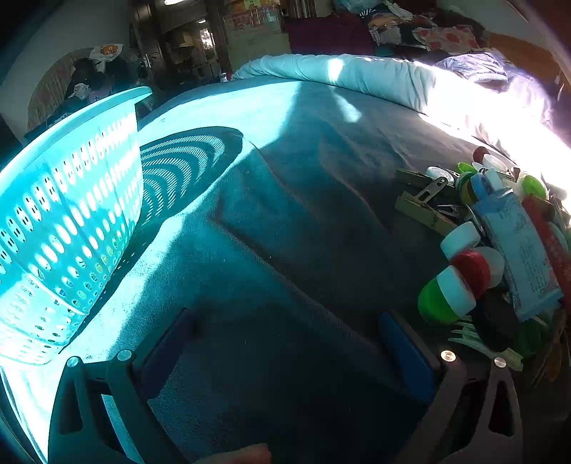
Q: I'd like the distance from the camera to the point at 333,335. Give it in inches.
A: Around 3.7 inches.
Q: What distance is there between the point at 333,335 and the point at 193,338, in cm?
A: Around 7.1 centimeters.
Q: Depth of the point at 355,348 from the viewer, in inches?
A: Around 3.5 inches.
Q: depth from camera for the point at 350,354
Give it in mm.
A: Around 87 millimeters.
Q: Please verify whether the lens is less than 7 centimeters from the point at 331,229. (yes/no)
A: No.
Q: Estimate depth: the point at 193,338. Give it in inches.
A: Around 3.9 inches.
